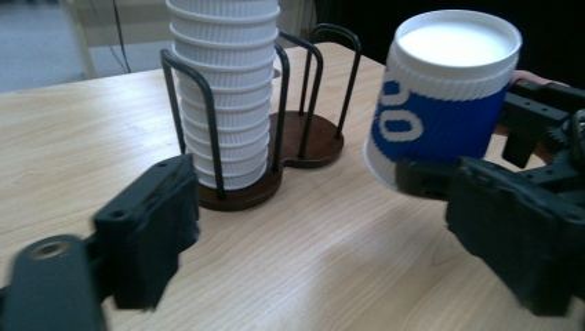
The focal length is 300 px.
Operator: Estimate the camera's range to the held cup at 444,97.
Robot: About 15.0 cm.
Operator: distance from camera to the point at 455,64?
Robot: About 14.1 cm.
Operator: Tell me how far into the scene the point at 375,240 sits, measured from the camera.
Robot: About 26.8 cm.
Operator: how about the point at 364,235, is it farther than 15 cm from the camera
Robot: Yes.
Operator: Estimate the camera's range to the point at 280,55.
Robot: About 24.4 cm.
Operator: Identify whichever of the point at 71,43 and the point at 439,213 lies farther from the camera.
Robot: The point at 71,43.
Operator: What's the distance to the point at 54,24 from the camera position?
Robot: About 236.0 cm.
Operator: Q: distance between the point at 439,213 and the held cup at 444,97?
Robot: About 19.0 cm.
